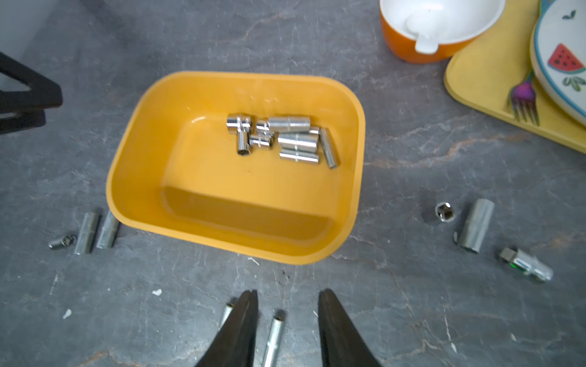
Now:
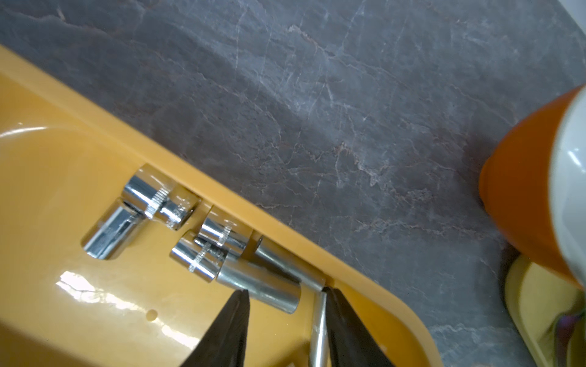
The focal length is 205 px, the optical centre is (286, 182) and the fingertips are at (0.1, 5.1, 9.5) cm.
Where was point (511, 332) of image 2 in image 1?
[475, 115]
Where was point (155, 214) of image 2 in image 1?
[240, 128]
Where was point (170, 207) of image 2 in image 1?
[244, 122]
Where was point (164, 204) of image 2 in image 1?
[241, 123]
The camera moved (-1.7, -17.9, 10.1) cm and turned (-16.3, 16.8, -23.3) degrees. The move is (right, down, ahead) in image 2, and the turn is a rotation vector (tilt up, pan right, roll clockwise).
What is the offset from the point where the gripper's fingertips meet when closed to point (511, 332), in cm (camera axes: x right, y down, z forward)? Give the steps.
In image 1: (475, 115)
Lens distortion: small, but non-square pixels can throw off triangulation
Estimated depth ≈ 16.7 cm
Right of the camera ≈ 18.3 cm
Down from the camera ≈ 11.4 cm
From the fingertips = (right, down, depth) − fingertips = (18.3, 11.4, 16.7) − (0.1, 5.1, 9.5) = (18.2, 6.3, 7.2) cm
Would closing now pinch that exact spot? no
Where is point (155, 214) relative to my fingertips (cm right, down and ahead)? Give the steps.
In image 1: (240, 128)
Lens distortion: small
Corrected for the turn = (240, 128) rotated by (16.3, -16.8, 23.3) degrees = (206, 17)
Shift in y = 17 − 214 = -197 px
Pixels from centre = 17 − 182 = -165 px
Depth = (focal length × move down − pixels from centre × move ahead) ÷ shift = (205 × (-17.9) − (-165) × 10.1) ÷ (-197) = (-3669.5 − (-1666.5)) ÷ (-197) = -2003 ÷ (-197) = 10.2 cm
Right of the camera = (x − centre x) × depth ÷ focal length = (155 − 286) × 10.2 ÷ 205 = -6.5 cm
Down from the camera = (y − centre y) × depth ÷ focal length = (214 − 182) × 10.2 ÷ 205 = 1.6 cm
From the fingertips = (right, down, depth) − fingertips = (-6.5, 1.6, 10.2) − (0.1, 5.1, 9.5) = (-6.6, -3.5, 0.7) cm
Would closing now pinch that exact spot? no
